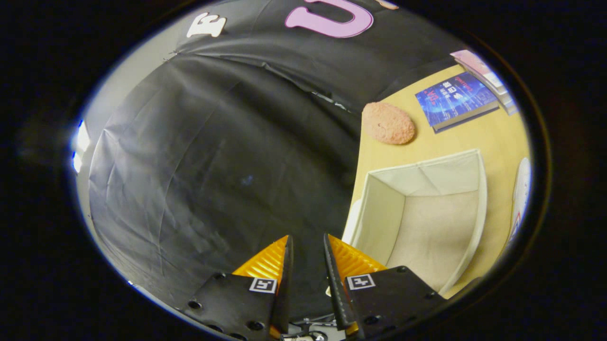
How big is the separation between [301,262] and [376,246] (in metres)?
0.41

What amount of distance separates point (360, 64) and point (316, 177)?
626mm

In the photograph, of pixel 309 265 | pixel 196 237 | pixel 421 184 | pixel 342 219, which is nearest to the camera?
pixel 421 184

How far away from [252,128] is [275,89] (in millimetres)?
272

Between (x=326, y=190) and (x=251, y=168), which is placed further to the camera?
(x=326, y=190)

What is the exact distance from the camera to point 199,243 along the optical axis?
379 mm

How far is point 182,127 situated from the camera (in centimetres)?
42.2

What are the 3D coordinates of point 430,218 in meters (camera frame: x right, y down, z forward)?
(0.252, 0.098, 0.234)

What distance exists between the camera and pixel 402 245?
0.26 meters

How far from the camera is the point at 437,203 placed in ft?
0.76

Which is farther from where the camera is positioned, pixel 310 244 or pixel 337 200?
pixel 337 200

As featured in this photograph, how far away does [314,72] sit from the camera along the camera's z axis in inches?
23.36

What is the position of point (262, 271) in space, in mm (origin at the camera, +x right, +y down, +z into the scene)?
(-29, 70, 79)

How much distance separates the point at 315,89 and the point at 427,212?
790mm

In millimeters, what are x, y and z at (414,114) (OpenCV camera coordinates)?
(356, -238, 386)

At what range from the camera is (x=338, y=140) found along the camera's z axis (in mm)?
721

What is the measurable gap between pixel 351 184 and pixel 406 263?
491 millimetres

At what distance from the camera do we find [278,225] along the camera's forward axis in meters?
0.54

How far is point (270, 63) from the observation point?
1.873 ft

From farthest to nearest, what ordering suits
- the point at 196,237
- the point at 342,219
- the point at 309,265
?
1. the point at 342,219
2. the point at 309,265
3. the point at 196,237

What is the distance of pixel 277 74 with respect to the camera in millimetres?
620

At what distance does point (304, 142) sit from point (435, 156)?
496 millimetres
